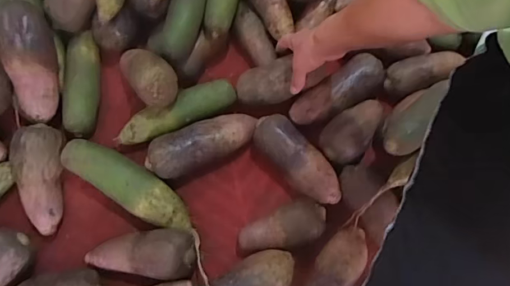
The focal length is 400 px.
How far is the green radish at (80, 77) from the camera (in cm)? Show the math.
Endpoints: (81, 32), (80, 137)
Actual span ≈ 18.1 cm
Apparent span = √((81 − 80)² + (137 − 32)²) = 105 px
Distance = focal length × actual span ÷ apparent span = 400 × 18.1 ÷ 105 = 69.0 cm
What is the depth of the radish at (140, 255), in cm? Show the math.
Endpoints: (86, 255), (196, 254)
Actual span ≈ 16.1 cm
Apparent span = √((196 − 86)² + (255 − 254)²) = 110 px
Distance = focal length × actual span ÷ apparent span = 400 × 16.1 ÷ 110 = 58.5 cm
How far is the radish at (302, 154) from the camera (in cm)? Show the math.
Endpoints: (257, 121), (338, 202)
Actual span ≈ 18.0 cm
Apparent span = √((338 − 257)² + (202 − 121)²) = 115 px
Distance = focal length × actual span ÷ apparent span = 400 × 18.0 ÷ 115 = 62.6 cm
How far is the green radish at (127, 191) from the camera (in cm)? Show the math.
Endpoints: (67, 142), (192, 228)
Actual span ≈ 23.6 cm
Apparent span = √((192 − 67)² + (228 − 142)²) = 152 px
Distance = focal length × actual span ÷ apparent span = 400 × 23.6 ÷ 152 = 62.1 cm
